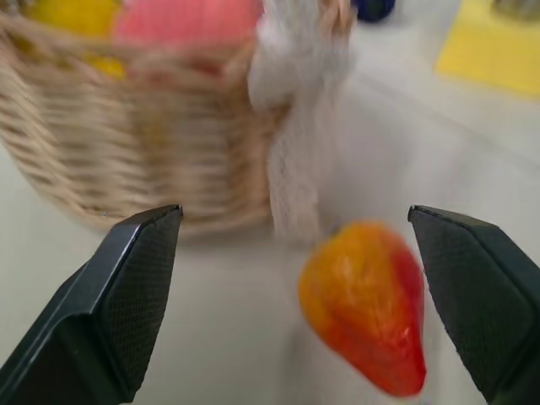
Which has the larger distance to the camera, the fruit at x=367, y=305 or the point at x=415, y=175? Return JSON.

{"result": "point at x=415, y=175"}

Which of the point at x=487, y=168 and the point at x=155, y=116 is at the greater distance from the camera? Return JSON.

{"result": "point at x=487, y=168"}

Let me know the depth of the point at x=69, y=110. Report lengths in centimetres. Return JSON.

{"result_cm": 12.6}

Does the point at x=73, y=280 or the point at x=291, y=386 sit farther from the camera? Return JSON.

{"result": "point at x=291, y=386"}

